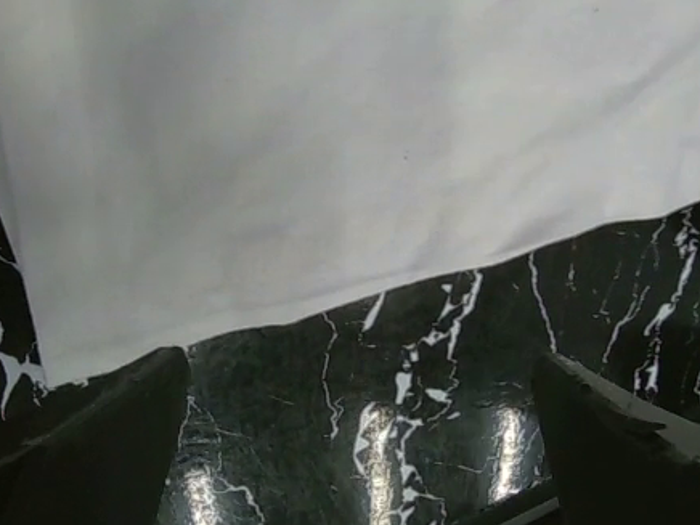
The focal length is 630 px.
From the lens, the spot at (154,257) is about 180 millimetres away.
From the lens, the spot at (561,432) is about 128 millimetres away.
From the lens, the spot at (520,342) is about 270 millimetres away.
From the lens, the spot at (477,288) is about 246 millimetres away.
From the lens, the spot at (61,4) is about 149 millimetres away.
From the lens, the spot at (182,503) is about 211 millimetres away.
